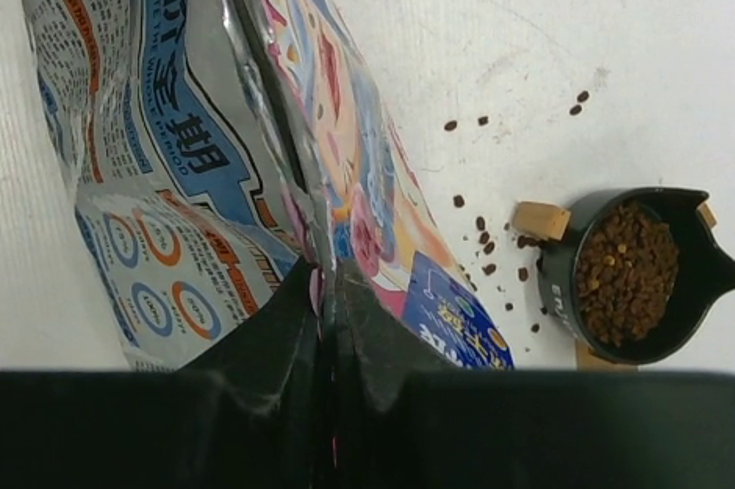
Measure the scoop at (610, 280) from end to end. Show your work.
Actual size ≈ 13.2 cm
Edge pixels: (543, 298), (723, 251)
Apparent size = √((723 - 543)² + (298 - 251)²) = 186 px
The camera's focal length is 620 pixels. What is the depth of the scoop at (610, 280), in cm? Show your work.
Distance = focal length × actual size / apparent size = 620 × 13.2 / 186 = 44.0 cm
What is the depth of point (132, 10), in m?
0.16
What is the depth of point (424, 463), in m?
0.04
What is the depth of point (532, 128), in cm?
45.9
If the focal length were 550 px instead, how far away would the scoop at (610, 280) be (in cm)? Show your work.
Distance = focal length × actual size / apparent size = 550 × 13.2 / 186 = 39.0 cm
